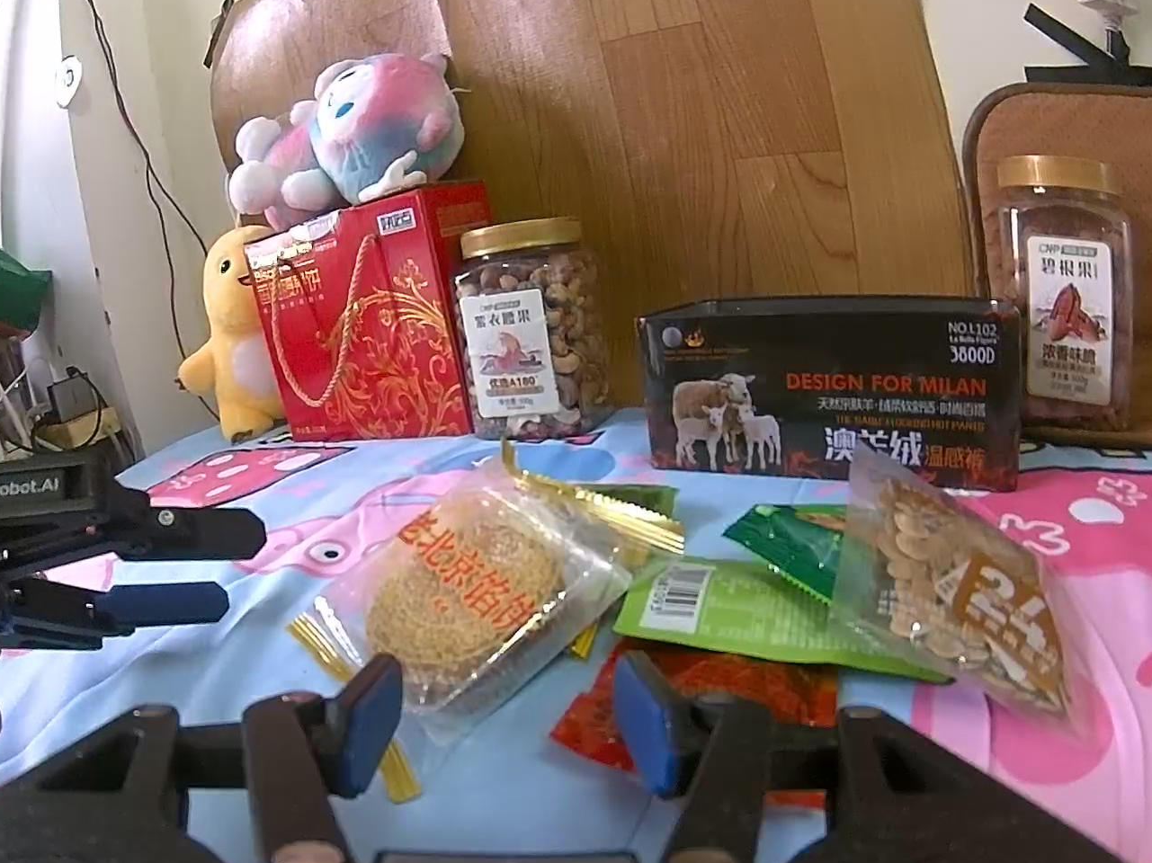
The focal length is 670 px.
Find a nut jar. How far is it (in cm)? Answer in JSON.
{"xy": [529, 320], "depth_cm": 45.9}
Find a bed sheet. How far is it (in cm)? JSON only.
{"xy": [1073, 511], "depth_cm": 22.3}
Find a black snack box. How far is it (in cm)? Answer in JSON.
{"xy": [769, 385], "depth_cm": 32.0}
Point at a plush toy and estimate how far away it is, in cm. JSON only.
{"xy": [384, 120], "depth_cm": 47.9}
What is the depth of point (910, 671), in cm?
16.4
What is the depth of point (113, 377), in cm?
79.9
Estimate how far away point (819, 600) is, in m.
0.200
